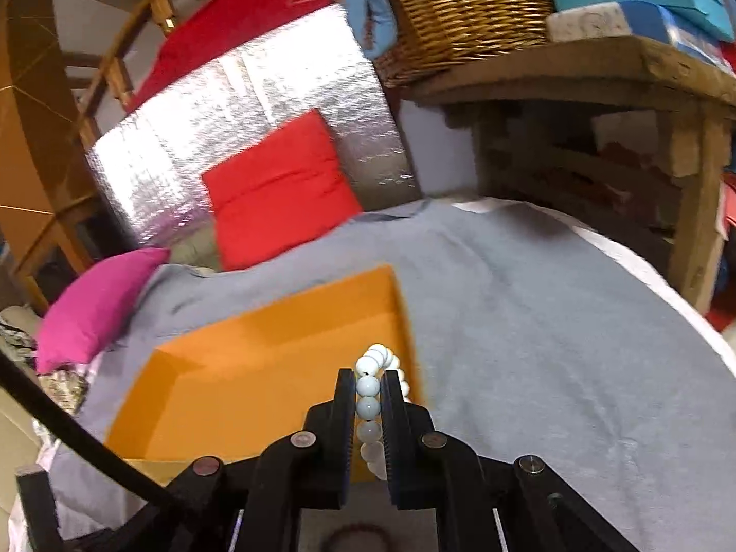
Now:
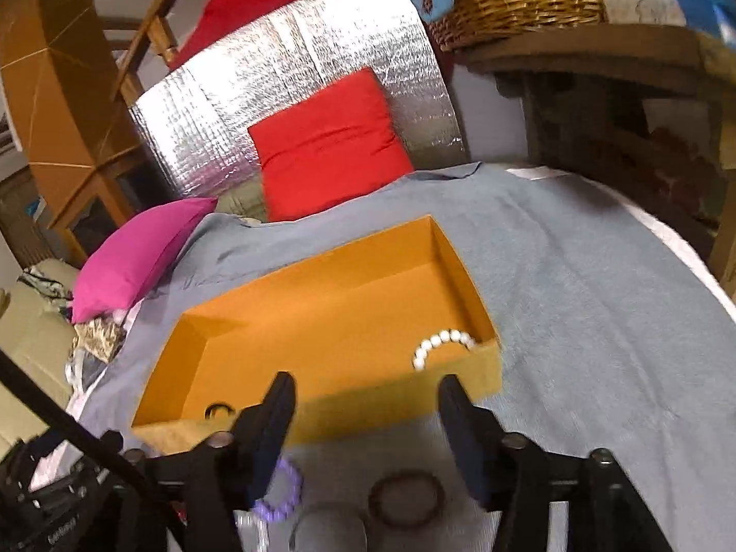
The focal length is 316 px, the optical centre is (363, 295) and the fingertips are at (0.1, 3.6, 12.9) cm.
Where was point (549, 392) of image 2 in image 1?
[497, 433]
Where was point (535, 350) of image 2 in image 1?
[480, 391]
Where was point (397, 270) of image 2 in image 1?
[346, 321]
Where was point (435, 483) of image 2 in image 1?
[384, 536]
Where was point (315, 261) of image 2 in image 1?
[265, 312]
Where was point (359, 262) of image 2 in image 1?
[308, 312]
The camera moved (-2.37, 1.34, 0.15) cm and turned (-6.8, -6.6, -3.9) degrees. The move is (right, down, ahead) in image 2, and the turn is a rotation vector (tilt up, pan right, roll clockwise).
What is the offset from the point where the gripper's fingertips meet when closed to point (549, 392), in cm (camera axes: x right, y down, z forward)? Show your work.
Match in image 1: (497, 433)
Lens distortion: too large to triangulate
Depth: about 20.1 cm
Right of the camera: about 14.0 cm
Down from the camera: about 7.3 cm
From the fingertips = (right, down, depth) - fingertips = (14.0, 7.3, 20.1) - (0.1, 3.6, 12.9) = (13.9, 3.7, 7.2) cm
Between the fingers? no
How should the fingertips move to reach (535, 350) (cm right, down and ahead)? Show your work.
Match in image 1: (480, 391)
Lens distortion: too large to triangulate
Depth: about 23.4 cm
Right of the camera: about 14.3 cm
Down from the camera: about 4.6 cm
From the fingertips = (right, down, depth) - fingertips = (14.3, 4.6, 23.4) - (0.1, 3.6, 12.9) = (14.2, 1.0, 10.5) cm
Between the fingers? no
